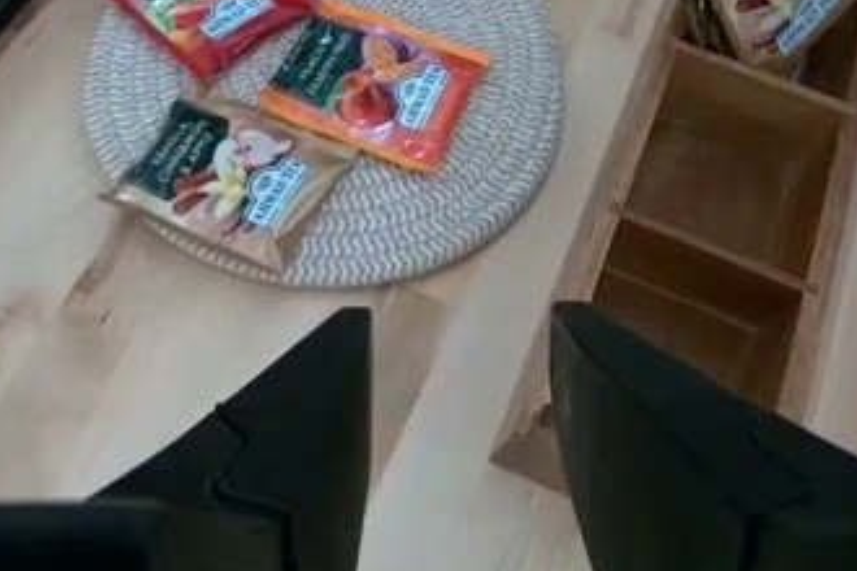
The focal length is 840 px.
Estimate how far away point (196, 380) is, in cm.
29.6
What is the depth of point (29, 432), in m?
0.28
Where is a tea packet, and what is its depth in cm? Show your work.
Position in the image: (232, 180)
Endpoints: (153, 140), (314, 211)
Apparent size = √((314 − 153)² + (211 − 140)²) = 176 px
Physical size ≈ 7.0 cm
Depth = focal length × physical size ÷ apparent size = 840 × 7.0 ÷ 176 = 33.4 cm
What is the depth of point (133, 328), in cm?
30.4
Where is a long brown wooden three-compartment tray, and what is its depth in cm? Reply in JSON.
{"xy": [710, 247], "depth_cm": 27.4}
